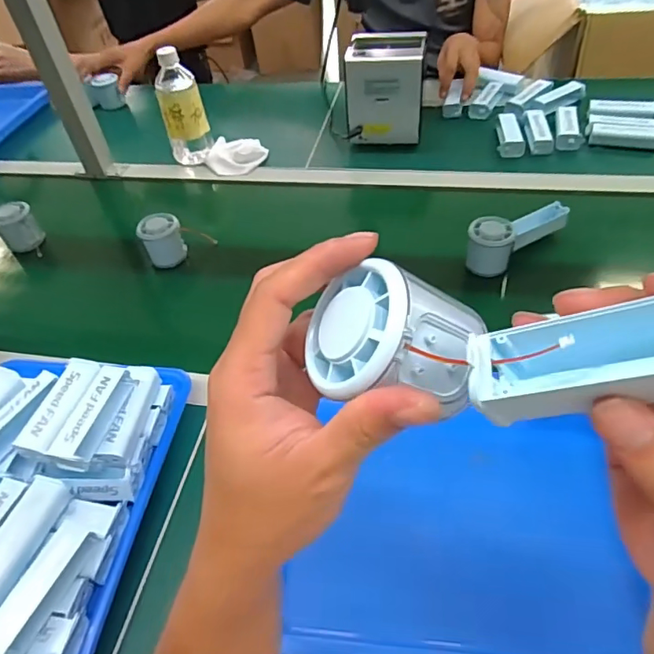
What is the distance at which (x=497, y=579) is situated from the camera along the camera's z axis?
1.376ft

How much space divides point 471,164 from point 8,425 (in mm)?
786

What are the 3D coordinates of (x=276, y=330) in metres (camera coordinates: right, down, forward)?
(-0.020, 0.001, 0.205)

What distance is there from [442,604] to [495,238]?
16.34 inches

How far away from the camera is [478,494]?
0.443 m

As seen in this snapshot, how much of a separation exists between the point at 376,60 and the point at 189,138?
0.337 metres

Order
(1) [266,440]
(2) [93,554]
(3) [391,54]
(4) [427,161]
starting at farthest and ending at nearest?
(4) [427,161] → (3) [391,54] → (2) [93,554] → (1) [266,440]

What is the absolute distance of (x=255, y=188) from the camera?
3.371 ft

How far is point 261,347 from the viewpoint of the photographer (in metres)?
0.203

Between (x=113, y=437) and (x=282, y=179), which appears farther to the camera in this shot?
(x=282, y=179)

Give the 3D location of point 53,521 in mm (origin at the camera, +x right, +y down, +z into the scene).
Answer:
(-244, 173, 454)

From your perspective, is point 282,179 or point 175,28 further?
point 175,28

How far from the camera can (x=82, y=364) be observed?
0.518 metres

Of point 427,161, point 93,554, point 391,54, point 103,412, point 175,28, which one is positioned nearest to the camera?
point 93,554

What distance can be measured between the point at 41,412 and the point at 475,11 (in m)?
1.232

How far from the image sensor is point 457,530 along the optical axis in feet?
1.453

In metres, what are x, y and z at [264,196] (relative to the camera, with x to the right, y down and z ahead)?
(-0.127, -0.263, 1.035)

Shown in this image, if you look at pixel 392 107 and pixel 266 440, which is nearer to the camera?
pixel 266 440

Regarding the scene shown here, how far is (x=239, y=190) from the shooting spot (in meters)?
1.011

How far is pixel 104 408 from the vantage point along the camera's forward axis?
48.8cm

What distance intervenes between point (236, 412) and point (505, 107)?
0.936 m

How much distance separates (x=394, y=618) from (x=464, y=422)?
0.580ft

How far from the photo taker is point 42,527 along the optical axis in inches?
17.52
